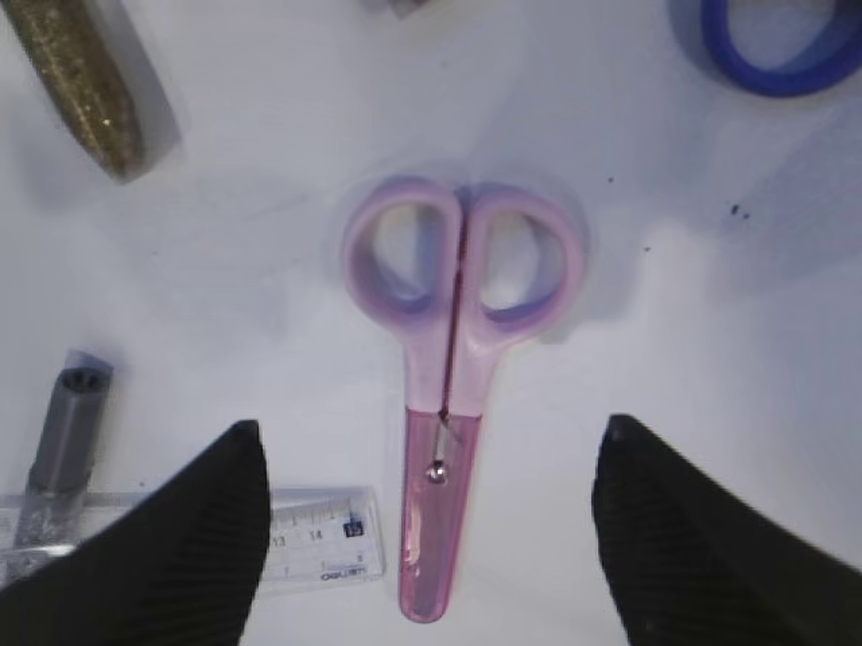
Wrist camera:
Compared with the fingertips, the gold glue pen sits off to the side by 0.066 meters to the left.
Measured against the claw, the grey-blue tape roll lies right.
Looking down the gripper's axis, the fingertips are behind the gold glue pen by 0.037 meters.
Along the tool axis, the grey-blue tape roll sits beyond the tool tip by 0.033 meters.
